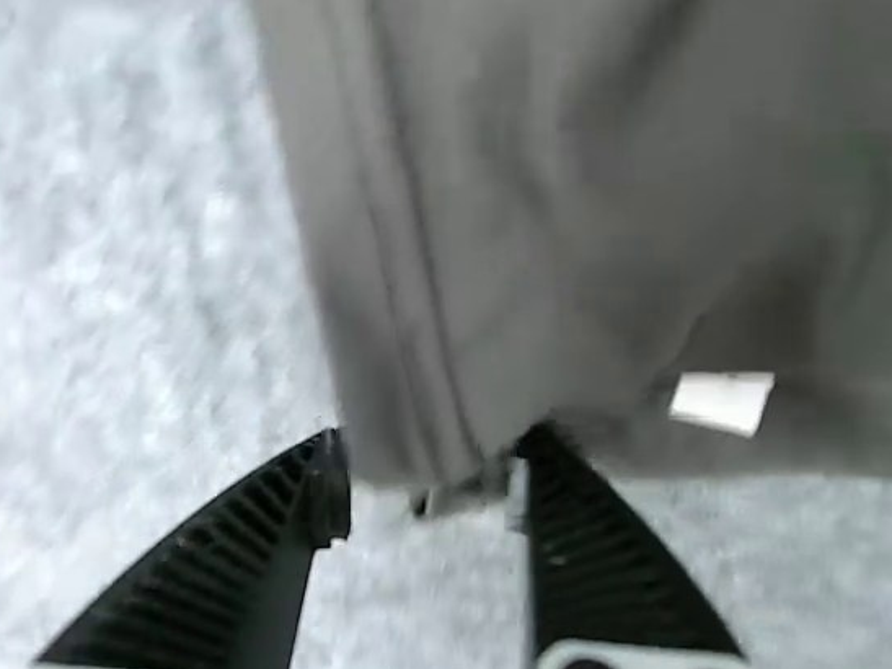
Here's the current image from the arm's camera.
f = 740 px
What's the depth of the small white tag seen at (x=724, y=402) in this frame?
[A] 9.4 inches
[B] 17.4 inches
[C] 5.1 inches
C
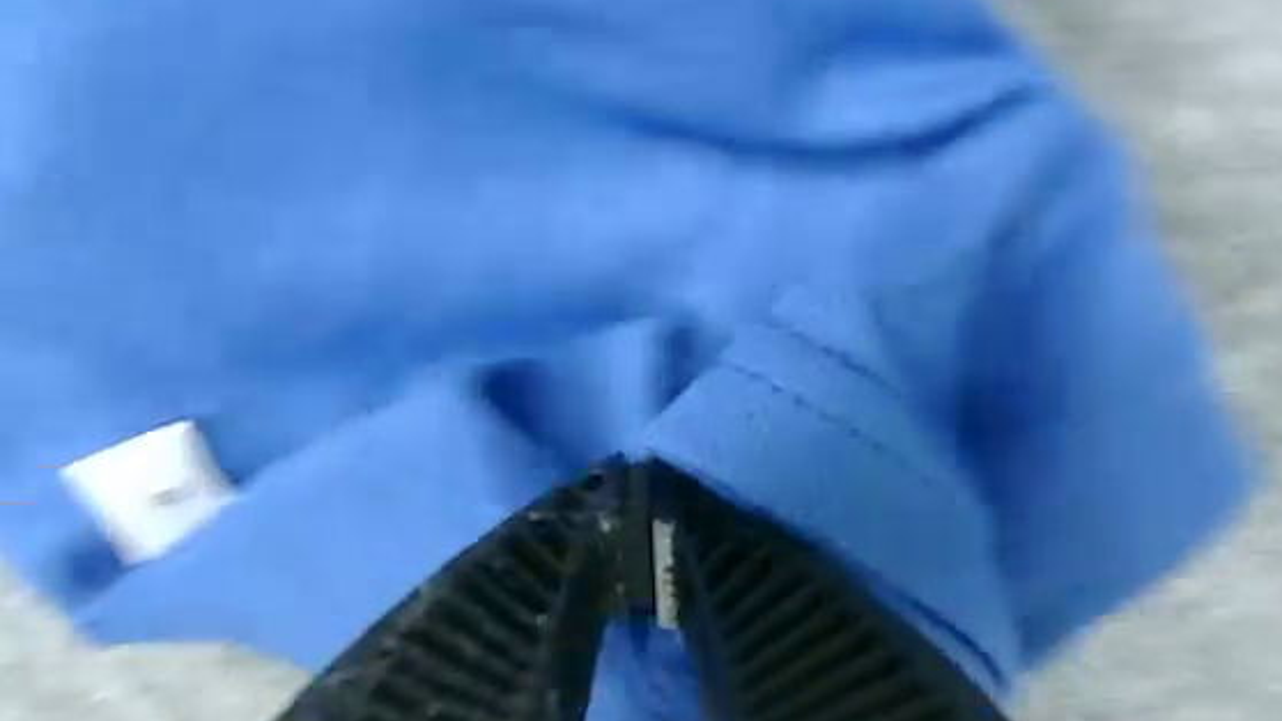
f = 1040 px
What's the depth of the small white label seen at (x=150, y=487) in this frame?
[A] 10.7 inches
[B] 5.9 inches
B
